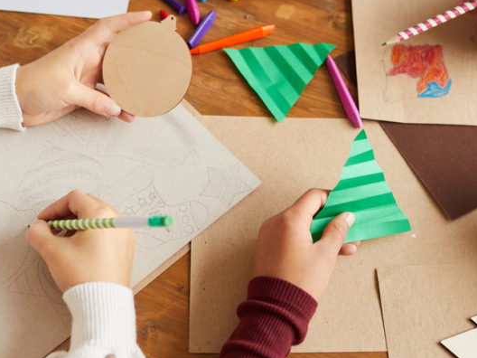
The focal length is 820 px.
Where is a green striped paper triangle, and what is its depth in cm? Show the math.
Position in the image: (362, 198)
Edges: (360, 132), (366, 238)
Size in the image = √((366 − 360)² + (238 − 132)²) = 106 px
Actual size ≈ 9.4 cm
Distance = focal length × actual size ÷ size in the image = 820 × 9.4 ÷ 106 = 72.7 cm
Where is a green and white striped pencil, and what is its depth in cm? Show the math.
Position in the image: (111, 222)
Edges: (48, 224), (173, 221)
Size in the image = √((173 − 48)² + (224 − 221)²) = 125 px
Actual size ≈ 9.4 cm
Distance = focal length × actual size ÷ size in the image = 820 × 9.4 ÷ 125 = 61.7 cm
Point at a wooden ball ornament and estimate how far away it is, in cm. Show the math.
Position in the image: (147, 68)
Edges: (134, 114), (164, 19)
Size in the image = √((164 − 134)² + (114 − 19)²) = 100 px
Actual size ≈ 9.0 cm
Distance = focal length × actual size ÷ size in the image = 820 × 9.0 ÷ 100 = 73.8 cm
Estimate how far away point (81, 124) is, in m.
0.74
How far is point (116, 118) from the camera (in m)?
0.74
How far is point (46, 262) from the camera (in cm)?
67.0
